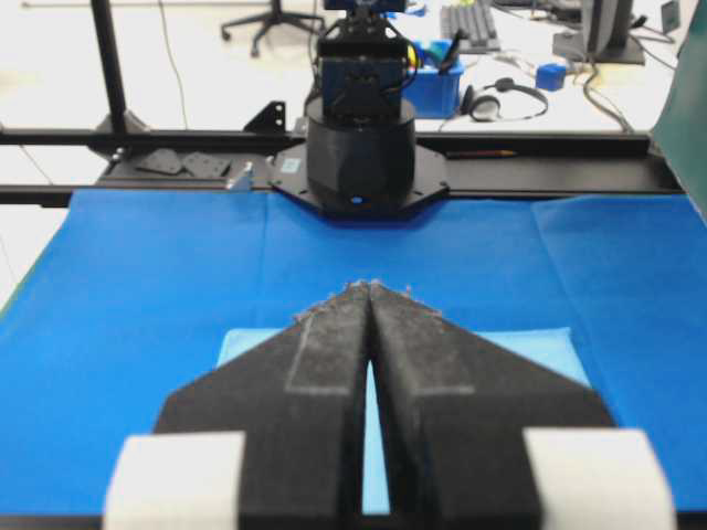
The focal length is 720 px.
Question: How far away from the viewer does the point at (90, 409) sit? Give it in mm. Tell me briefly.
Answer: Around 501 mm.

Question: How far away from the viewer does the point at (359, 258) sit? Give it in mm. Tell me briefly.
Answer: Around 673 mm.

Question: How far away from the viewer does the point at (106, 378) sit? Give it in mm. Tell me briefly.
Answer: Around 528 mm.

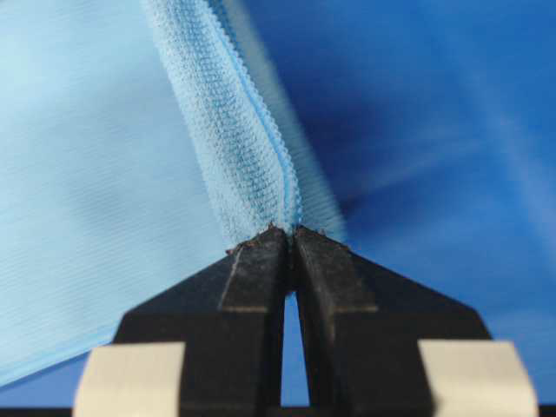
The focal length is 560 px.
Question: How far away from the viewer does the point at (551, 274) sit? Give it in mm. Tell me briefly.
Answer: Around 214 mm.

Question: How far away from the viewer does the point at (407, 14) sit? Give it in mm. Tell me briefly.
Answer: Around 220 mm.

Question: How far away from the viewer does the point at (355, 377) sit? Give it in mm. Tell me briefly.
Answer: Around 74 mm.

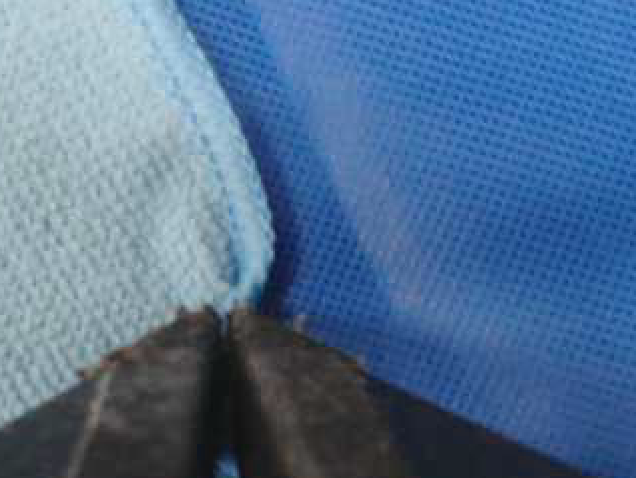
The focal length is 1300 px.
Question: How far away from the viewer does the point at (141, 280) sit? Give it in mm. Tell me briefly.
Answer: Around 159 mm.

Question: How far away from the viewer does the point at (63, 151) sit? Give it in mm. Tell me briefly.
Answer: Around 150 mm.

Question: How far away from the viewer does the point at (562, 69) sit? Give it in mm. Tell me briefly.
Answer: Around 163 mm.

